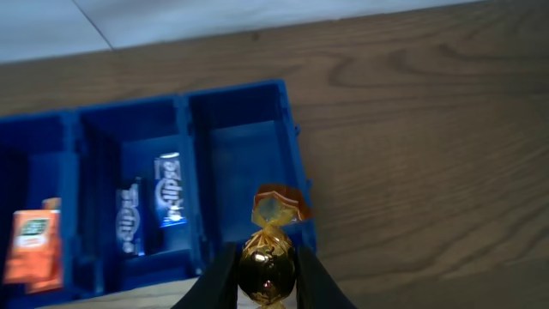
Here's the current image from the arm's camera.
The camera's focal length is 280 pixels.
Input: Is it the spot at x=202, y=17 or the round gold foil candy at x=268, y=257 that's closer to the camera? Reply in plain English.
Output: Pretty sure it's the round gold foil candy at x=268, y=257.
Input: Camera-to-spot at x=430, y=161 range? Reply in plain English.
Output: 0.344m, roughly.
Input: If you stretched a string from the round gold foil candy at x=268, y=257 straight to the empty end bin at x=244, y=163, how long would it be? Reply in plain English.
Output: Roughly 0.246m.
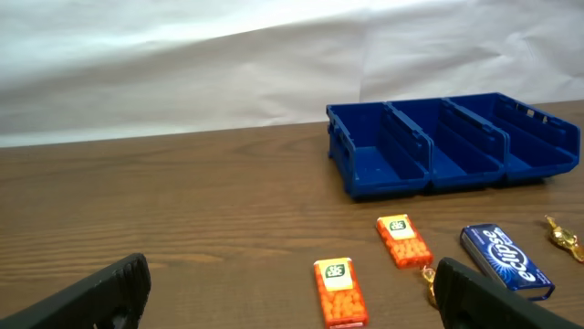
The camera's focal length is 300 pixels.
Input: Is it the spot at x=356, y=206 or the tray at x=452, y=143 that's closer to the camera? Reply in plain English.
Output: Pretty sure it's the spot at x=356, y=206.
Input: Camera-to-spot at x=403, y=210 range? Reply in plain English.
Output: 0.375m, roughly.
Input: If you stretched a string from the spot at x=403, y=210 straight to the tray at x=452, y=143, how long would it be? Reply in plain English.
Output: Roughly 0.167m.
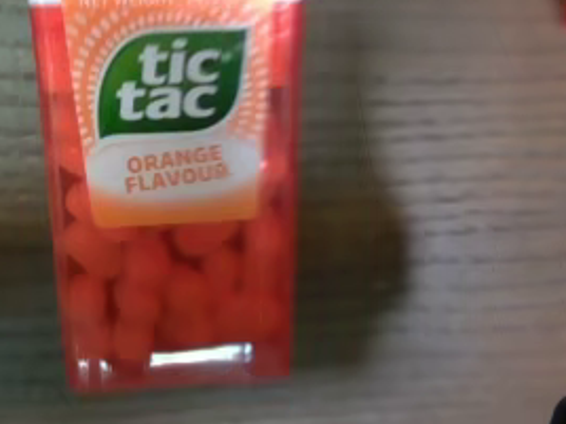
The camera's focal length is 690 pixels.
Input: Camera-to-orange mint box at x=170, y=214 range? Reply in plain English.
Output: 0.098m, roughly.
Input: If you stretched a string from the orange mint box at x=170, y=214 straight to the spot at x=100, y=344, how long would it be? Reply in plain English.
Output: Roughly 0.024m.
